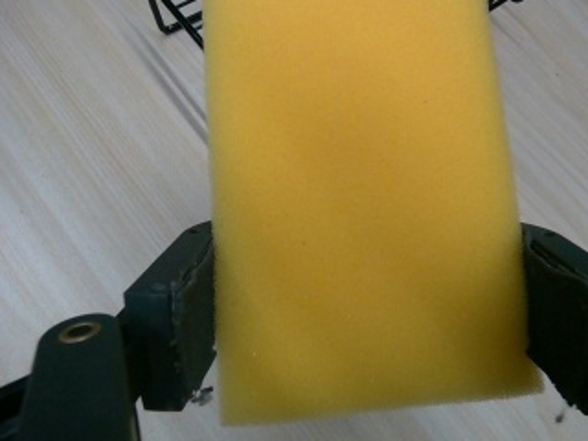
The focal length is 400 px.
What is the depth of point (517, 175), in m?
0.255
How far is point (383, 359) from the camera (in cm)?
8.3
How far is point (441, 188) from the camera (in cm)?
8.6
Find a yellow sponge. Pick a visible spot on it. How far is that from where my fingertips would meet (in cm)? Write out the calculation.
Where the fingertips would meet: pixel (361, 243), depth: about 11.2 cm
Yellow sponge: pixel (372, 296), depth: about 8.4 cm
Ahead = object depth - fingertip depth = 8.4 - 11.2 = -2.8 cm
Right of the fingertips: about 0.0 cm
Down from the fingertips: about 1.0 cm
Total distance = sqrt(ahead^2 + right^2 + down^2) = sqrt((-2.8)^2 + 0.0^2 + 1.0^2) = 3.0 cm
